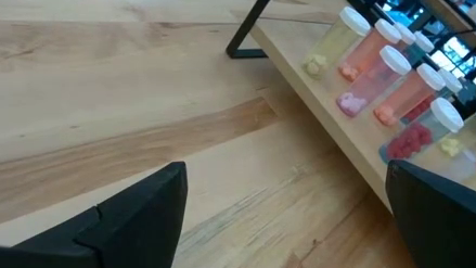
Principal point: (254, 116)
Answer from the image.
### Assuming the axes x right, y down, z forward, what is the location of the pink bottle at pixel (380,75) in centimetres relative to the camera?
[9.9, -3.2, 27.7]

